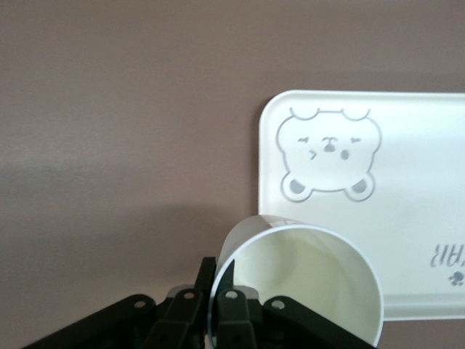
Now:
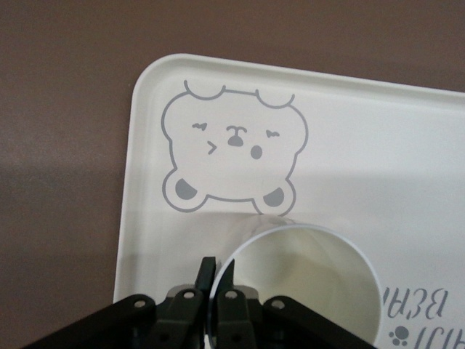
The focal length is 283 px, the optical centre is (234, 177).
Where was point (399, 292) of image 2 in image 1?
[456, 247]
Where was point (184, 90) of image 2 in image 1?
[291, 114]
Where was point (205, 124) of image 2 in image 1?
[307, 138]
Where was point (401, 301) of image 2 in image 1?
[457, 253]
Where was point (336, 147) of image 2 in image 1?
[402, 145]
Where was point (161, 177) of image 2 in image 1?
[279, 179]
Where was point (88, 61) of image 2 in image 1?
[219, 100]
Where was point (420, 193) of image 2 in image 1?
out of view
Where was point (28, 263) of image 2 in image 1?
[194, 246]
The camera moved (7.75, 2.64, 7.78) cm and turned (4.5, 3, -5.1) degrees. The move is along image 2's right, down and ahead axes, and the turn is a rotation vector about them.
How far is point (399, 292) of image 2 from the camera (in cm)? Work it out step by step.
In image 1: (456, 247)
Lens distortion: small
With the camera's turn undone = (456, 247) rotated by (-4.5, -3, 5.1) degrees = (430, 287)
Parallax in x = 430 − 399 = 31 px
Pixels from centre = 430 − 234 = 196 px
Depth = (focal length × move right − pixels from centre × move ahead) ÷ parallax = (283 × 7.75 − 196 × 7.78) ÷ 31 = (2193.25 − 1524.88) ÷ 31 = 668.37 ÷ 31 = 21.6 cm
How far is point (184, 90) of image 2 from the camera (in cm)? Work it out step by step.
In image 1: (291, 114)
Lens distortion: small
With the camera's turn undone = (291, 114) rotated by (-4.5, -3, 5.1) degrees = (279, 142)
Parallax in x = 279 − 184 = 95 px
Pixels from centre = 279 − 234 = 45 px
Depth = (focal length × move right − pixels from centre × move ahead) ÷ parallax = (283 × 7.75 − 45 × 7.78) ÷ 95 = (2193.25 − 350.1) ÷ 95 = 1843.15 ÷ 95 = 19.4 cm
